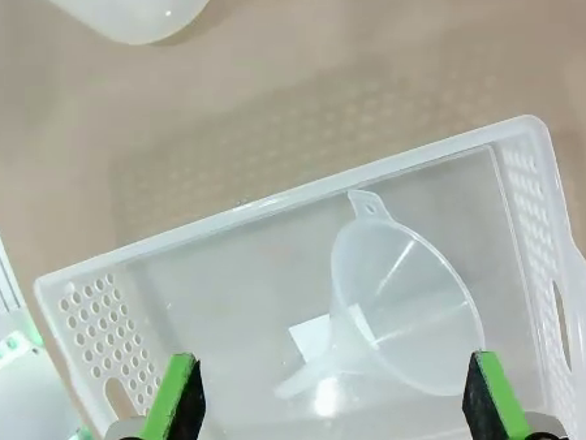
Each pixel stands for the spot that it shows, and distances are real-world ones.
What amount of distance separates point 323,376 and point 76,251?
0.678ft

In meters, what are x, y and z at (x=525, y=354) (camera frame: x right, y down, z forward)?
(0.147, 0.085, 0.265)

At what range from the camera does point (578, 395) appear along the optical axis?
0.20 metres

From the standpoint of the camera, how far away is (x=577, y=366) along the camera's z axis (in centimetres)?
19.4

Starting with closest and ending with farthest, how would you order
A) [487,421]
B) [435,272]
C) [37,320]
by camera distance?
[487,421] → [435,272] → [37,320]

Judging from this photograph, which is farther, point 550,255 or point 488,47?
point 488,47

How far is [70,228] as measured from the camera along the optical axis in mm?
332

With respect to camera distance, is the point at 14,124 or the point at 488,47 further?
the point at 14,124

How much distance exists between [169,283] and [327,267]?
11.3 centimetres

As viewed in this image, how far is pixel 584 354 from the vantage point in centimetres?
18.7

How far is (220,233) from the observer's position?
0.983 feet

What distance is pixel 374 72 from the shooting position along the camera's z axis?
0.829 ft

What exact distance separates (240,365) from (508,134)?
235 mm

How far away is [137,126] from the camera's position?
29.8 cm

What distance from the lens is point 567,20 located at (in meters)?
0.21

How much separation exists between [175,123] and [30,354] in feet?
1.41

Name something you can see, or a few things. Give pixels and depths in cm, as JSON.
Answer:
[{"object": "tipped funnel", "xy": [403, 310], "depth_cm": 28.1}]

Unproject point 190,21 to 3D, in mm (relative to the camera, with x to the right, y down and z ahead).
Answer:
(-63, -120, 265)
